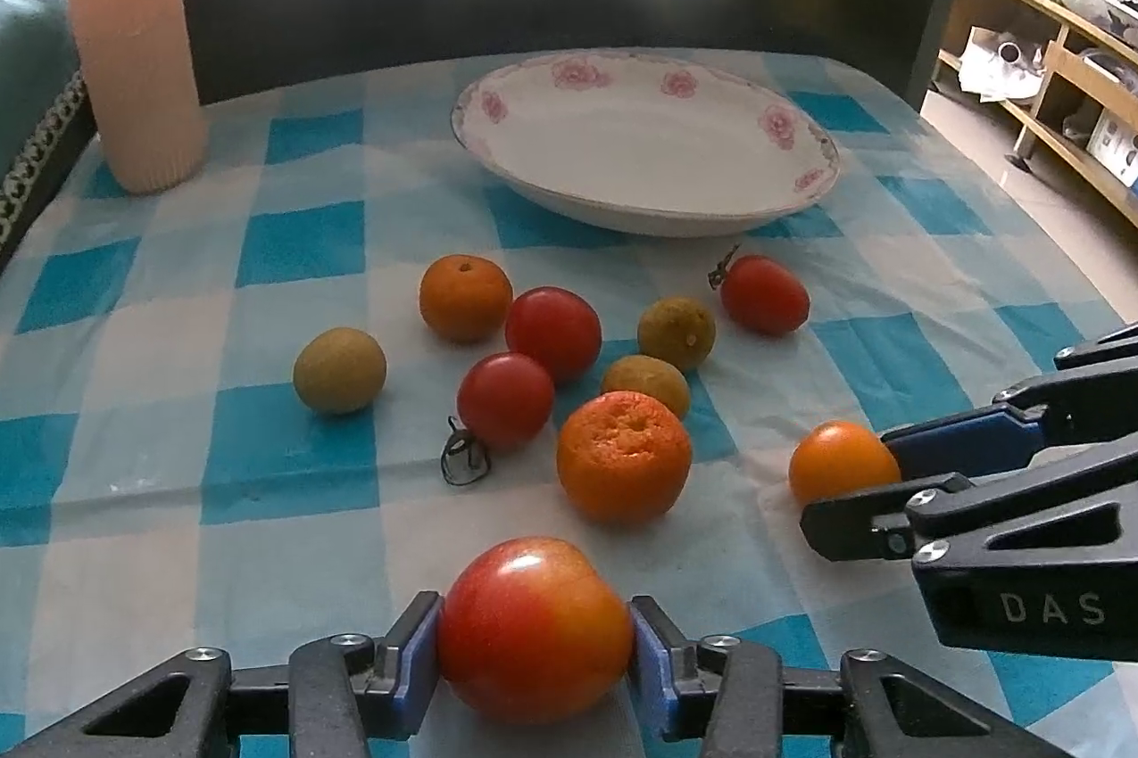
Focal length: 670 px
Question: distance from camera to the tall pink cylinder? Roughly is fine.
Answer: Roughly 21 centimeters.

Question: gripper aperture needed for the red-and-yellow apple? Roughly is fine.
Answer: Roughly 4 centimeters.

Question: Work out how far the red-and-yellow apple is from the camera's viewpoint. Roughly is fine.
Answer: Roughly 12 centimeters.

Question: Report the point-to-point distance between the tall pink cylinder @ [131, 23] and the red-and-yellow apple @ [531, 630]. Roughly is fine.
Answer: Roughly 31 centimeters.

